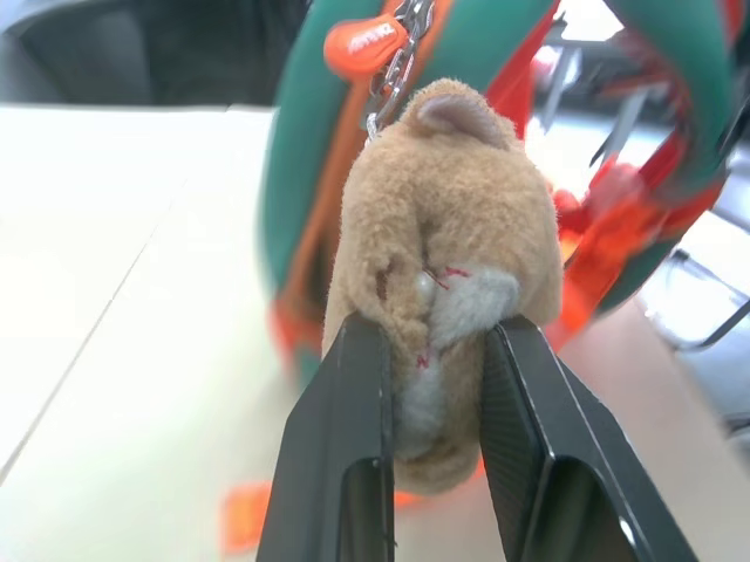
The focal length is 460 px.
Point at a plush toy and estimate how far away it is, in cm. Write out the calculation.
Position in the image: (451, 234)
Edge pixels: (416, 493), (474, 89)
Size in the image = sqrt((474 - 416)**2 + (493 - 89)**2) = 408 px
Actual size ~ 7.8 cm
Distance = focal length * actual size / size in the image = 460 * 7.8 / 408 = 8.8 cm
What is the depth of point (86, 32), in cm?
78.5
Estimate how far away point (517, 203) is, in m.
0.080
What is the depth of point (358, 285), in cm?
8.1
